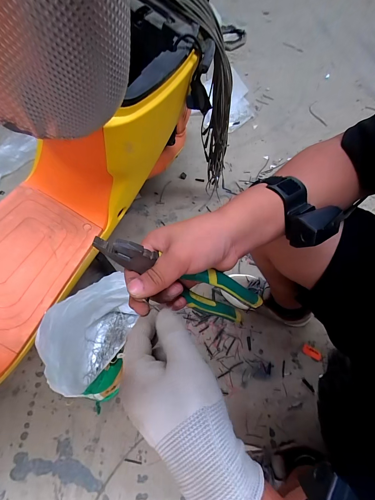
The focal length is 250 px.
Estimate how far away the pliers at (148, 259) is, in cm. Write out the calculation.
Edges: (93, 245), (263, 303)
True span parallel to the image plane ≈ 19.3 cm
Span in pixels = √((263 - 93)² + (303 - 245)²) = 180 px
Distance from the camera = focal length × true span / span in pixels = 250 × 19.3 / 180 = 26.8 cm
